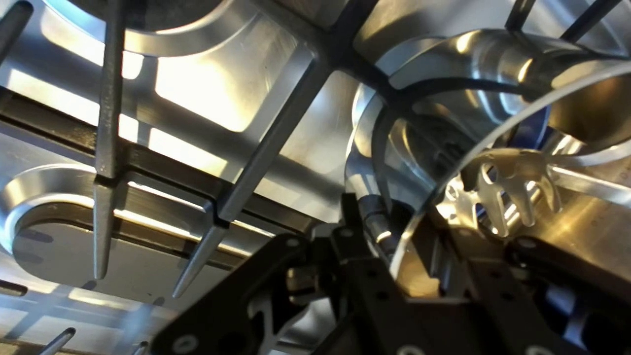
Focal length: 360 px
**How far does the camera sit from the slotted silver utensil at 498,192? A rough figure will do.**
approx. 8 inches

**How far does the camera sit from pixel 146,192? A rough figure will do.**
approx. 12 inches

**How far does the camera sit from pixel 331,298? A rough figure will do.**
approx. 5 inches

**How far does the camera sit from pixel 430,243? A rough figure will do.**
approx. 6 inches

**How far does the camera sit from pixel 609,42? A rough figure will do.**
approx. 11 inches

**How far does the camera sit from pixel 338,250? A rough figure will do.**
approx. 5 inches

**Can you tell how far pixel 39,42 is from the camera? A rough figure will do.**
approx. 9 inches

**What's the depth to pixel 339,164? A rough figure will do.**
approx. 14 inches

